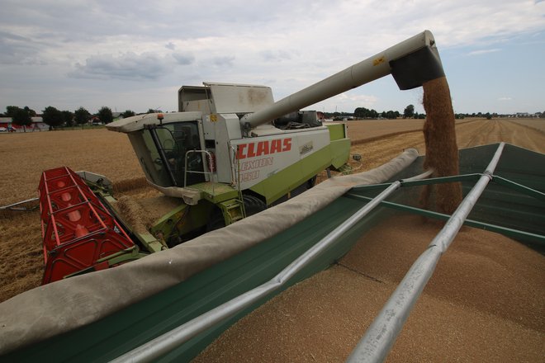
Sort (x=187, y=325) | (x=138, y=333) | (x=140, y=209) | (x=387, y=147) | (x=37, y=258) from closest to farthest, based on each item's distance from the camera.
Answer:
(x=187, y=325), (x=138, y=333), (x=140, y=209), (x=37, y=258), (x=387, y=147)

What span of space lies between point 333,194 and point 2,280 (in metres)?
4.41

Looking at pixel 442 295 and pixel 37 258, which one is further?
pixel 37 258

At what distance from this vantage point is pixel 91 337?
954 mm

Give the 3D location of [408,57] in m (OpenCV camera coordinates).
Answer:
(1.12, -1.03, 2.32)

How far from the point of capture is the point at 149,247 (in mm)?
2617

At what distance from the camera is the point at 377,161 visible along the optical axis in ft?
35.7

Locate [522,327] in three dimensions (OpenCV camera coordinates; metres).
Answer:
(1.43, 0.84, 1.61)

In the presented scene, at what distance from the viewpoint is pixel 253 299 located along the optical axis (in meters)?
0.97

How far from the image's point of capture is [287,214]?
5.58 feet

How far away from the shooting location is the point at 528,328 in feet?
5.26

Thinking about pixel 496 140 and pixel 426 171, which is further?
pixel 496 140

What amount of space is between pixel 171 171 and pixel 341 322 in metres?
2.81

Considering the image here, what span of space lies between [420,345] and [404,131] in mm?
26085

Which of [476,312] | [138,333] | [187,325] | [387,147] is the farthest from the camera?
[387,147]

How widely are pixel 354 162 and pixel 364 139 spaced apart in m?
7.90

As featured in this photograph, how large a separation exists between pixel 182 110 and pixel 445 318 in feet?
13.5

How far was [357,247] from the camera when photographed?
240 cm

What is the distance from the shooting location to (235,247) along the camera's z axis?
53.9 inches

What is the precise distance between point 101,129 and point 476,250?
178 ft

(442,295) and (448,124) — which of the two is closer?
(442,295)

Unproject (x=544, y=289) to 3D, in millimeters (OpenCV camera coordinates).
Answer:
(1873, 747, 1939)

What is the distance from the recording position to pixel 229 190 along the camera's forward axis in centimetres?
349
